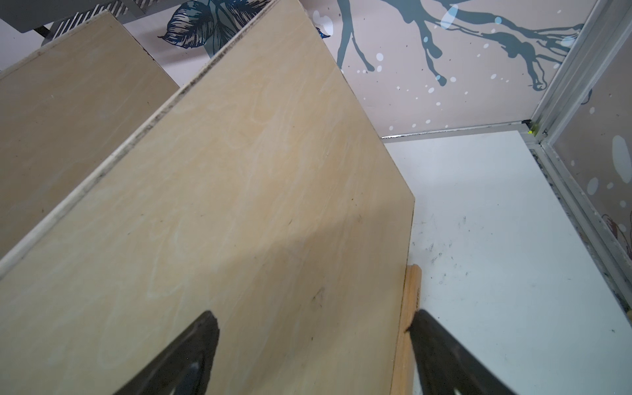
If you measured straight from the spot at x=70, y=257 to the spot at x=523, y=217 with a ruler, what would you get (meters)?
About 0.495 meters.
Figure out whether the spot at x=88, y=35 or the spot at x=203, y=52 is nearer the camera.
Closer: the spot at x=88, y=35
I want to know how far the spot at x=160, y=175 is from the camera. (Unit: meters)
It's 0.108 meters away.
What's the depth to the spot at x=265, y=317 (meters)?
Maybe 0.142 meters.
What is the range offset of the spot at x=211, y=167 behind the spot at x=70, y=257 (meters)?
My estimate is 0.040 meters.
Where along the depth axis is the spot at x=523, y=217, counting from the camera (meters)?
0.346 meters.
